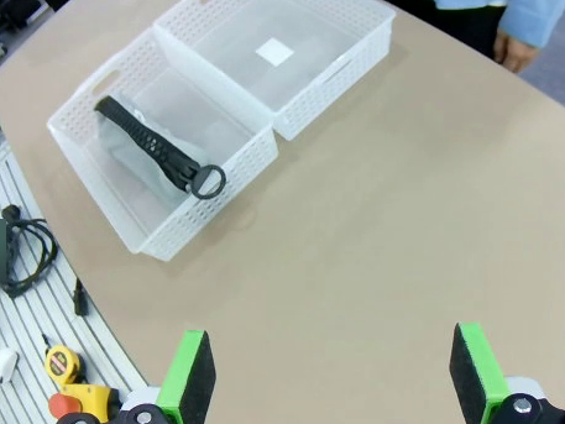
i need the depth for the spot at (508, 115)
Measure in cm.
Around 50.4cm.
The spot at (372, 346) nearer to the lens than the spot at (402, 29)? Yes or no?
yes
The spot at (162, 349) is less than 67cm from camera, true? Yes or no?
yes
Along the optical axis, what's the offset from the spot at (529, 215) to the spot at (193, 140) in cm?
Around 15.0cm, I think.
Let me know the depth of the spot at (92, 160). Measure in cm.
I'd estimate 63.7cm.
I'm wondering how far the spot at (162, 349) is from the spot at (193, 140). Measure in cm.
Estimated: 27.7cm.
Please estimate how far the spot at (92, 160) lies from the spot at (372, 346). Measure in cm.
Roughly 47.9cm.
